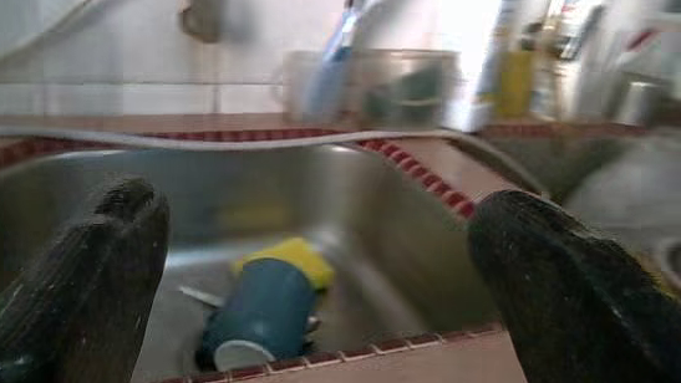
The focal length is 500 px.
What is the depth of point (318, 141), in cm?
56.6
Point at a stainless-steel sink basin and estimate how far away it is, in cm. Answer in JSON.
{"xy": [408, 280], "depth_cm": 50.6}
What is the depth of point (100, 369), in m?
0.070
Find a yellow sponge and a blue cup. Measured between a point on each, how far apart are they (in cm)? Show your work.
Yellow sponge: at (295, 251), depth: about 57.9 cm
Blue cup: at (259, 327), depth: about 41.8 cm
Offset across the image: about 4.9 cm
Depth offset = 57.9 - 41.8 = 16.1 cm
Total distance = sqrt(offset across the image^2 + depth offset^2) = sqrt(4.9^2 + 16.1^2) = 16.8 cm
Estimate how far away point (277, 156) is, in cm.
56.1
